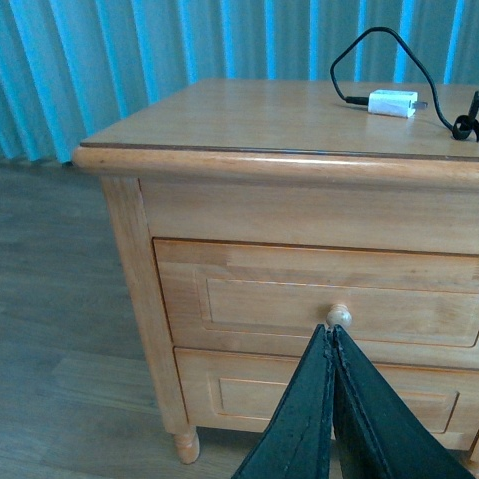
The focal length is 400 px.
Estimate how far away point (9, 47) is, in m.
1.43
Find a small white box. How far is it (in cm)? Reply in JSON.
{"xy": [392, 104], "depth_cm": 42.1}
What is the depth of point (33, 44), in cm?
142.5
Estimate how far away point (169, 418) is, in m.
0.53
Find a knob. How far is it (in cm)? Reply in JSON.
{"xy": [339, 314], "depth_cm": 38.2}
